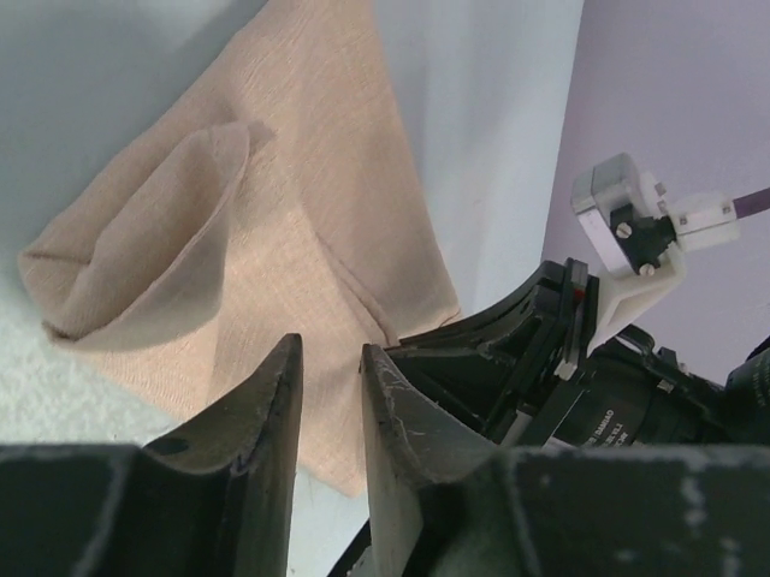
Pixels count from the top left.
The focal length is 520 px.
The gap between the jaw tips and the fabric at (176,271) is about 2 inches.
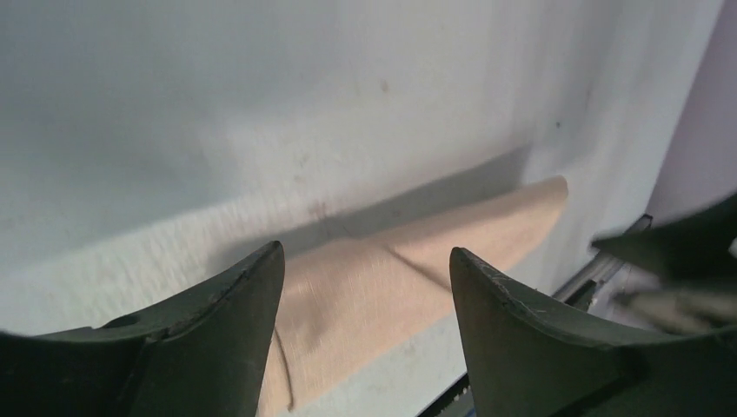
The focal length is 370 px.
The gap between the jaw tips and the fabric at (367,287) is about 2 inches.
